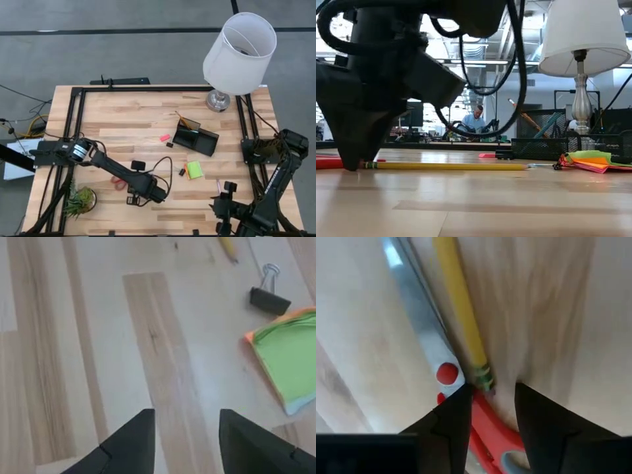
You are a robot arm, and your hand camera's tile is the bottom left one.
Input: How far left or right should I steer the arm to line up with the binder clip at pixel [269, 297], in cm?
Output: 8.7 centimeters right or so.
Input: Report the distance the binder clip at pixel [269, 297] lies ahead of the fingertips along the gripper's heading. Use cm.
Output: The binder clip at pixel [269, 297] is 17.7 centimeters ahead.
